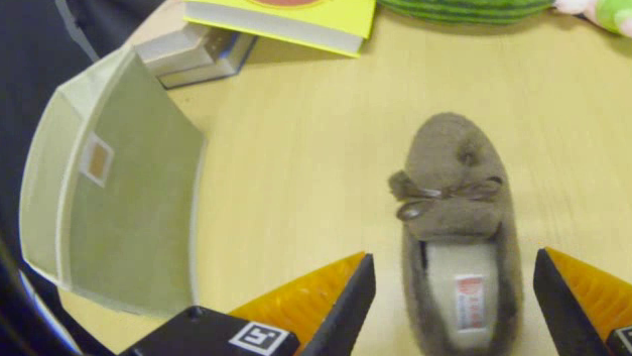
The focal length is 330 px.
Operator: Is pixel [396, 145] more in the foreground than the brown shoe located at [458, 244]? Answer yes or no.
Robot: no
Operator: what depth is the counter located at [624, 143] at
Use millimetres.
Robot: 216 millimetres
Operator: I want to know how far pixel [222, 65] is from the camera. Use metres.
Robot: 0.462 metres
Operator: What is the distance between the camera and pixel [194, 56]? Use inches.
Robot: 17.3 inches
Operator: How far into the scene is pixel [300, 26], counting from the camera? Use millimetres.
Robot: 385 millimetres
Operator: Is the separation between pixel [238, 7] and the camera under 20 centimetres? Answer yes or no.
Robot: no
